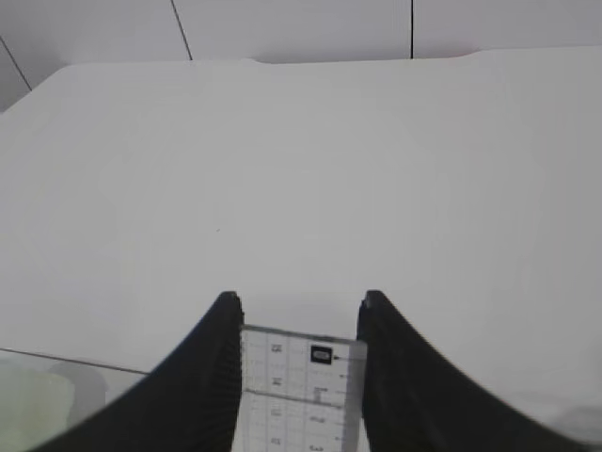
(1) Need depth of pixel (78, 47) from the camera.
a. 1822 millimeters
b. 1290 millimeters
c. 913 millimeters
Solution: c. 913 millimeters
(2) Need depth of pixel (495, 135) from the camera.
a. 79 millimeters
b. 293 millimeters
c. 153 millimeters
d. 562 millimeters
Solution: d. 562 millimeters
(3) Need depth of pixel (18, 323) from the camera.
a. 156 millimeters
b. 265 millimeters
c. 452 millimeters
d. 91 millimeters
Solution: c. 452 millimeters
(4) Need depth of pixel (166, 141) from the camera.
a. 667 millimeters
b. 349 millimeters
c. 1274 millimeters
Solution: a. 667 millimeters
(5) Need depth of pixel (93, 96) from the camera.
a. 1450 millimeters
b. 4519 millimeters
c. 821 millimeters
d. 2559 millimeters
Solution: c. 821 millimeters
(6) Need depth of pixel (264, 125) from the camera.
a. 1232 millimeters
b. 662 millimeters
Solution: b. 662 millimeters
